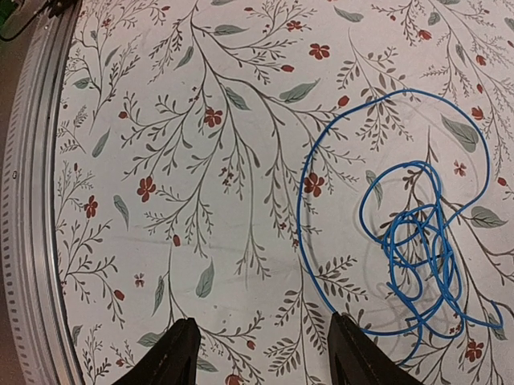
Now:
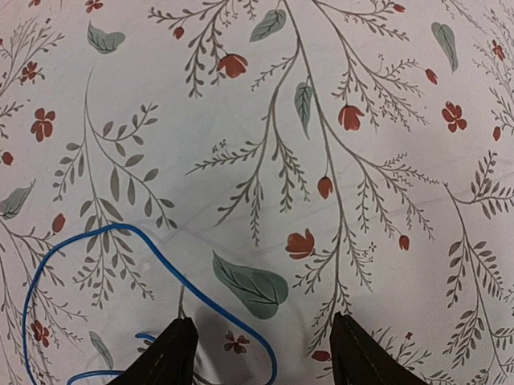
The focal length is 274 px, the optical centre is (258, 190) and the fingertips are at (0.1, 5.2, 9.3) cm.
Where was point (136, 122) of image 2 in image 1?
[387, 54]
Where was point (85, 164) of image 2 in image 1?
[360, 70]
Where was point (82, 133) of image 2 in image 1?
[353, 56]
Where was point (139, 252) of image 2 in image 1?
[402, 113]
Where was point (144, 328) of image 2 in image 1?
[407, 161]
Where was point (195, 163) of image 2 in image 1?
[423, 73]
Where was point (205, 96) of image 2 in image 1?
[418, 46]
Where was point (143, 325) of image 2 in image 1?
[405, 159]
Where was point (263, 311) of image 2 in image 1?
[469, 148]
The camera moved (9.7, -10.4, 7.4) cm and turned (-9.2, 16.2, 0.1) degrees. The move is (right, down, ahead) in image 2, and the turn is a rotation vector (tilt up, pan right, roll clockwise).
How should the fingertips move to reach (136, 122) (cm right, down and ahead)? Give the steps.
Match in image 1: (387, 54)
Lens distortion: too large to triangulate
Depth ~ 10.2 cm
Right of the camera ~ -4.9 cm
Down from the camera ~ -2.8 cm
Offset = (right, down, depth) - fingertips = (-4.9, -2.8, 10.2) - (0.1, 5.2, 9.3) = (-5.0, -8.0, 0.9) cm
Between the fingers? no
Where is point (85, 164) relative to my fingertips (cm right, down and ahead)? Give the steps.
Match in image 1: (360, 70)
Lens distortion: too large to triangulate
Depth ~ 10.0 cm
Right of the camera ~ -7.3 cm
Down from the camera ~ -1.1 cm
Offset = (right, down, depth) - fingertips = (-7.3, -1.1, 10.0) - (0.1, 5.2, 9.3) = (-7.4, -6.3, 0.7) cm
Between the fingers? no
